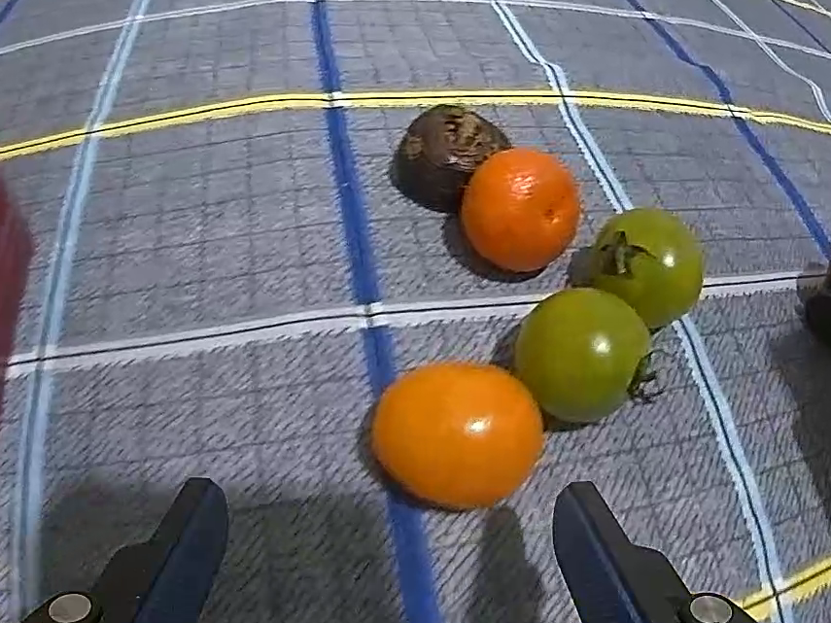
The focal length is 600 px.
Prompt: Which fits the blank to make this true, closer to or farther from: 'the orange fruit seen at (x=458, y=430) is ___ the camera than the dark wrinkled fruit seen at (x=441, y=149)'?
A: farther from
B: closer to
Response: B: closer to

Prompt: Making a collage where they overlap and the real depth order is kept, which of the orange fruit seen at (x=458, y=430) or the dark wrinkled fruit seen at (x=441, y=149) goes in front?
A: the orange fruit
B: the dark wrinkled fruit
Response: A: the orange fruit

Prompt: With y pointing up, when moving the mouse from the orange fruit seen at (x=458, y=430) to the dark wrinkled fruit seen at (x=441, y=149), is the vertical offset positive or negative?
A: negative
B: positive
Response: B: positive

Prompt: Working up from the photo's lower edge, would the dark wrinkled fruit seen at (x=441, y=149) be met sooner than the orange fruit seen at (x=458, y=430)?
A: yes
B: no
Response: B: no

